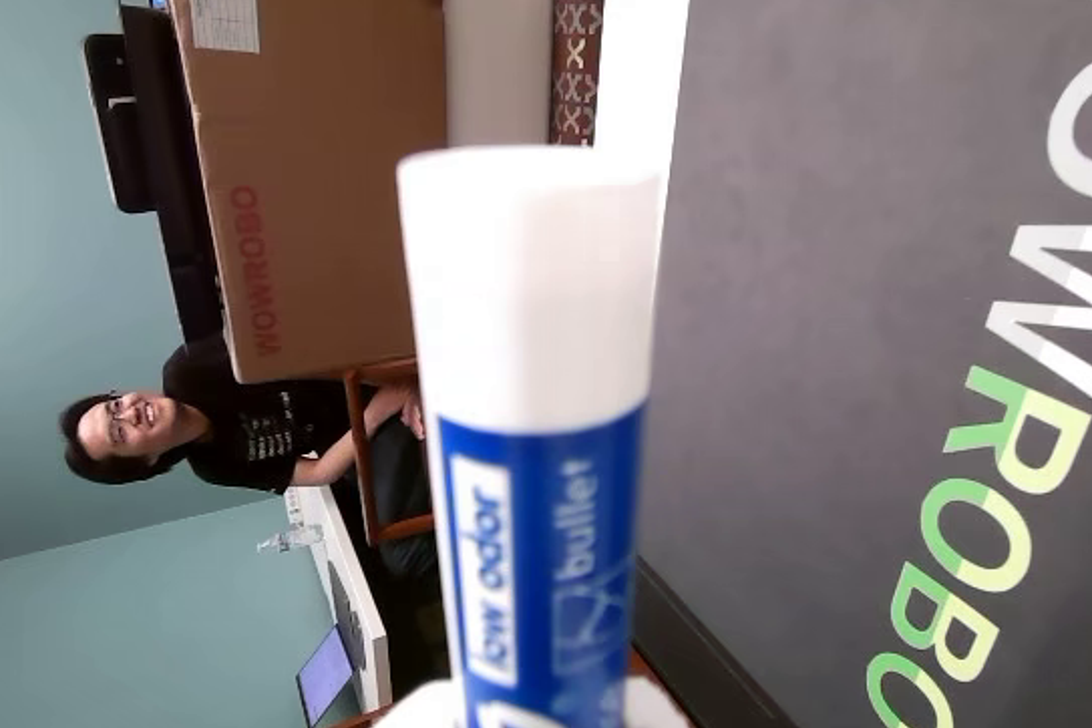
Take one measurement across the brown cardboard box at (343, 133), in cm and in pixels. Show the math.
True size ≈ 21.3 cm
Opposite edges: (200, 150), (444, 122)
Size in pixels = √((444 − 200)² + (150 − 122)²) = 246 px
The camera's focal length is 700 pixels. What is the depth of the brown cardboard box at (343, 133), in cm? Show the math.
Distance from the camera = focal length × true size / size in pixels = 700 × 21.3 / 246 = 60.6 cm
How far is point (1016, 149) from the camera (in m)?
0.207
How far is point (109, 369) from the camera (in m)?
2.503
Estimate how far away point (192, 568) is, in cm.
248.8
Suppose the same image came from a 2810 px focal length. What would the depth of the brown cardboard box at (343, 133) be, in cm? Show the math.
Distance from the camera = focal length × true size / size in pixels = 2810 × 21.3 / 246 = 243.3 cm
